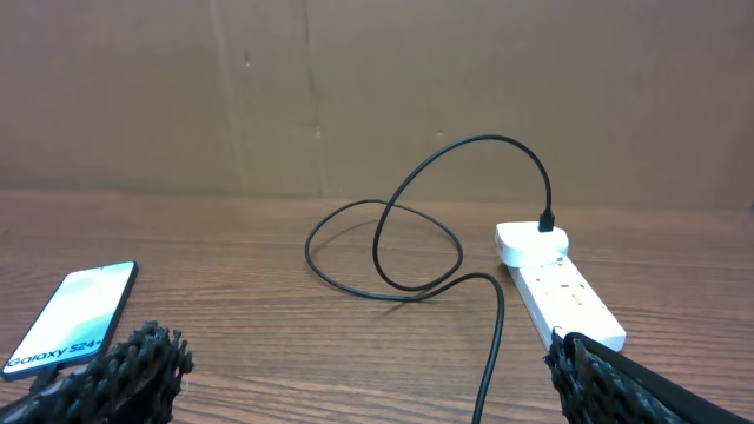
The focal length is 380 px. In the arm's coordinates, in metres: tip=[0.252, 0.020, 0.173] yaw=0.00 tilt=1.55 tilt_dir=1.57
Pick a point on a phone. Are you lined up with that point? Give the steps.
Phone: at (68, 335)
Going straight down, the gripper lands: below the image
Error right in the image ≈ -0.292 m
Error up in the image ≈ 0.196 m
Image right, in the arm's axes = (cos(yaw), sin(yaw)) = (cos(0.00), sin(0.00)) = (1.000, 0.000)
Image up, in the arm's axes = (-sin(yaw), cos(yaw)) = (0.000, 1.000)
Move = error right × image right + error up × image up = -0.292 × (1.000, 0.000) + 0.196 × (0.000, 1.000) = (-0.292, 0.196) m
New position = tip + move = (0.252, 0.020) + (-0.292, 0.196) = (-0.040, 0.216) m
Distance to move = √((-0.292)² + 0.196²) = 0.352 m
Lined up (within 0.02 m)? 0.352 ≥ 0.02, so no
